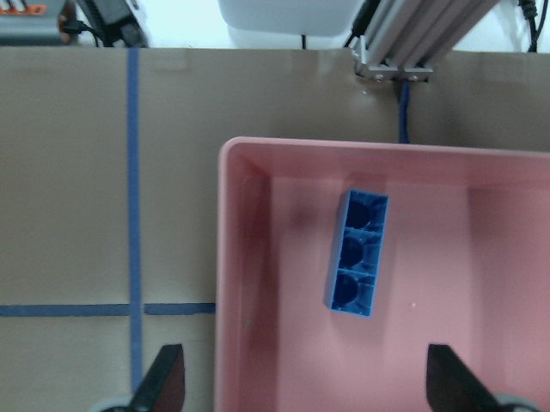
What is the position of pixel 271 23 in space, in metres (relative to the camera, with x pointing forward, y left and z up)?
(0.421, 0.006, 0.195)

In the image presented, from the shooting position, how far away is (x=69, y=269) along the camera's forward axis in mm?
353

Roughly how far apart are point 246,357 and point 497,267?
24.2 cm

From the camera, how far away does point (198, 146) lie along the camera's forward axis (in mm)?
364

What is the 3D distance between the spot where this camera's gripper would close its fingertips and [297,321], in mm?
199

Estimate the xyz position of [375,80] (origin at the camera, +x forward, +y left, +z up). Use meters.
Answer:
(0.373, -0.092, 0.120)

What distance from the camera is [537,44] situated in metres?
0.44

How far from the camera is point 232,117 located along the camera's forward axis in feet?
1.20

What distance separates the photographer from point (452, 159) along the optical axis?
28.7 cm

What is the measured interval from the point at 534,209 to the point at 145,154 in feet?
1.19

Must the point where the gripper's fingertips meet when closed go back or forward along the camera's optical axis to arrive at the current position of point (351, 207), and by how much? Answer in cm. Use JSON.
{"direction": "forward", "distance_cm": 16.9}

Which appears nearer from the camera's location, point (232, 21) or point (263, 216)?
point (263, 216)

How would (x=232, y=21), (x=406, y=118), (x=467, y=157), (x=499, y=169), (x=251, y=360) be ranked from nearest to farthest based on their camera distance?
1. (x=467, y=157)
2. (x=499, y=169)
3. (x=251, y=360)
4. (x=406, y=118)
5. (x=232, y=21)

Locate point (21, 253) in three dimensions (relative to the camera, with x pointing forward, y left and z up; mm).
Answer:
(352, 226, -41)

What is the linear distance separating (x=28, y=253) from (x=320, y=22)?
1.178 feet

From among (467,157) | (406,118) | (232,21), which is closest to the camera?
(467,157)

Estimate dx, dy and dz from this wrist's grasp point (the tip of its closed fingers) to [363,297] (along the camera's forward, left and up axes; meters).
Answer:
(0.153, -0.055, -0.013)

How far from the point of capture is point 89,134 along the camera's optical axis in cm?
36.2

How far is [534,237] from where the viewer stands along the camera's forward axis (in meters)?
0.37

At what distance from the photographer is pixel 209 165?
363mm

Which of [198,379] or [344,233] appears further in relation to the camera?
[198,379]

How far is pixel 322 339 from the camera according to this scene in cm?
35.4

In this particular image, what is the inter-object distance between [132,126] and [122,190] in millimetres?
60

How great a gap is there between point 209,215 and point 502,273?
27.3 centimetres

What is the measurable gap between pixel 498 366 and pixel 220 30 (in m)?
0.44

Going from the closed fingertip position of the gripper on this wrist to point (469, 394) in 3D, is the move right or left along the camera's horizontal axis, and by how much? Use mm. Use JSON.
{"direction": "right", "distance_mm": 42}

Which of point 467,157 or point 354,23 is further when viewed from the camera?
point 354,23
